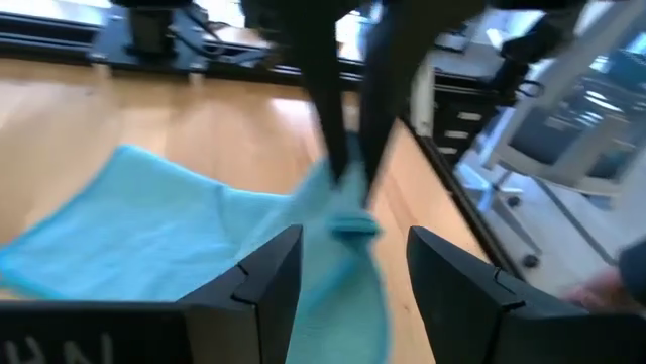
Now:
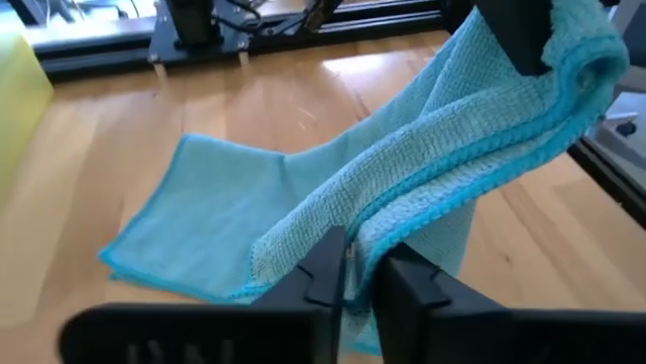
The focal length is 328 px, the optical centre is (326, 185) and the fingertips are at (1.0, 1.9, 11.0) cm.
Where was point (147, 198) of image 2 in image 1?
[62, 204]
